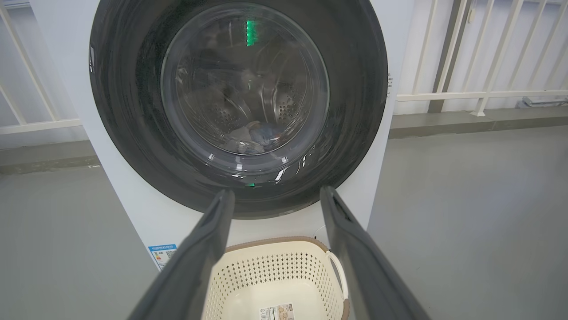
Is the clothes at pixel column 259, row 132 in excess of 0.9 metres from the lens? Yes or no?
no
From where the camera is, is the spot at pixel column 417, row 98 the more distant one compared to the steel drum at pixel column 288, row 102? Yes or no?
yes
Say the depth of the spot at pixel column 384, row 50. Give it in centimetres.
approximately 31.9 centimetres
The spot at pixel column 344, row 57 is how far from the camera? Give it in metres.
approximately 0.324 metres
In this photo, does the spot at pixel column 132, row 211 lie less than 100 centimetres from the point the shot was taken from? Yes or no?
yes
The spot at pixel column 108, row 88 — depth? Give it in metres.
approximately 0.295 metres
